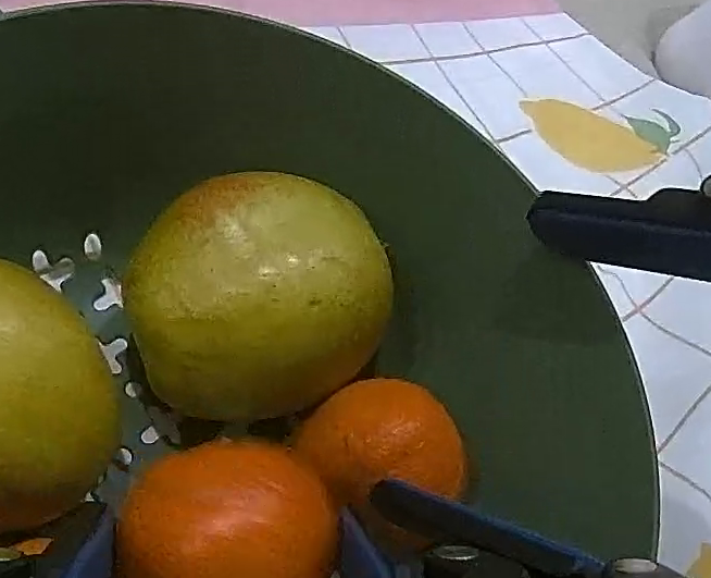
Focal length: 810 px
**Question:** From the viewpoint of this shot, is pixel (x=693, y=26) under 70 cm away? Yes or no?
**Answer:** yes

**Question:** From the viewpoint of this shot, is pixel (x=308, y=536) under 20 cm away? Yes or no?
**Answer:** yes

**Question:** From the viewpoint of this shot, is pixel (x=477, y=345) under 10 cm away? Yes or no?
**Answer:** no

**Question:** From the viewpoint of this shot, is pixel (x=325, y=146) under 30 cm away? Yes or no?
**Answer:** yes

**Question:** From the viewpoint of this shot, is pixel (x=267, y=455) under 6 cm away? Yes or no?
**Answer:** no

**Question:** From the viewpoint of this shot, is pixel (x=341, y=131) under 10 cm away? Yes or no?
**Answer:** no

